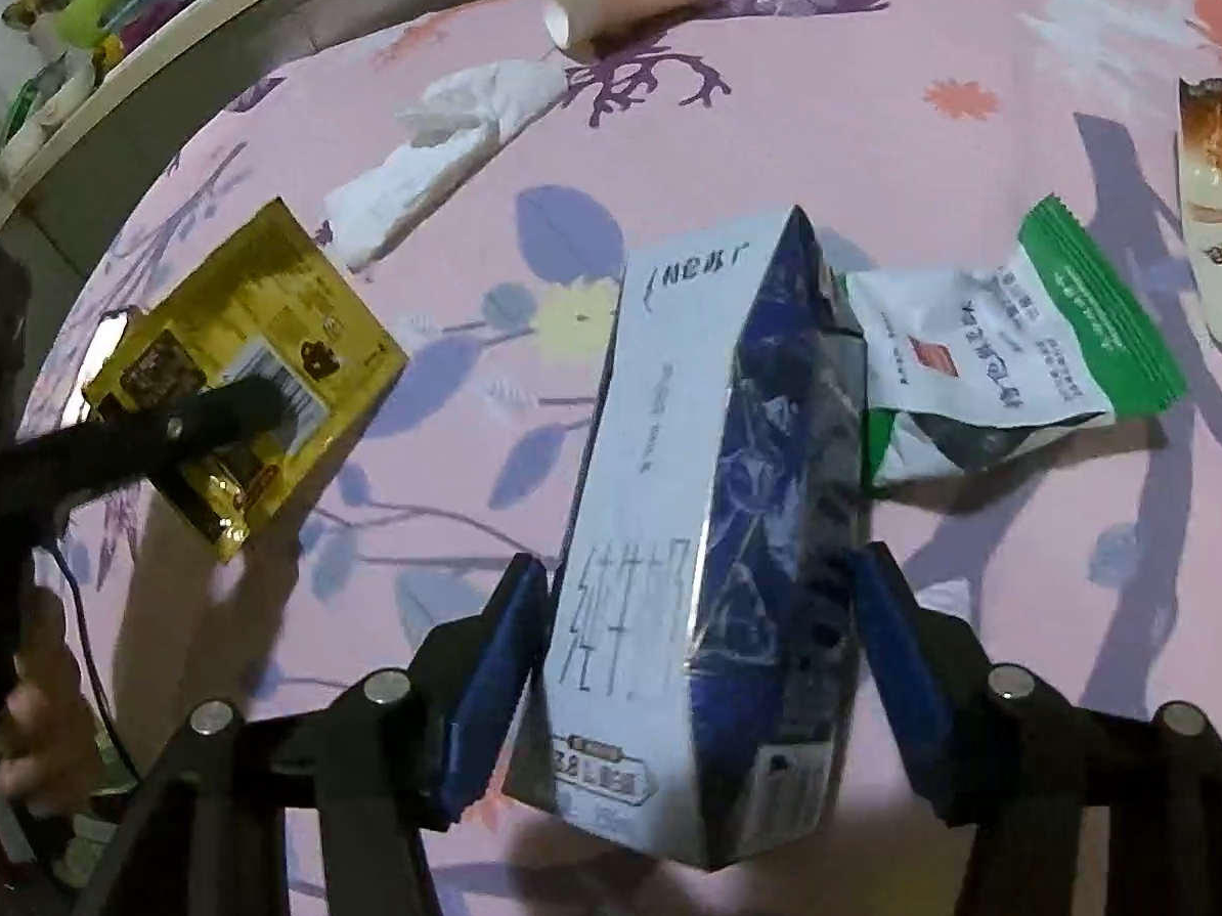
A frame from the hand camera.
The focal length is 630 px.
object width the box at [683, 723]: 4.4 cm
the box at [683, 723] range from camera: 7.3 cm
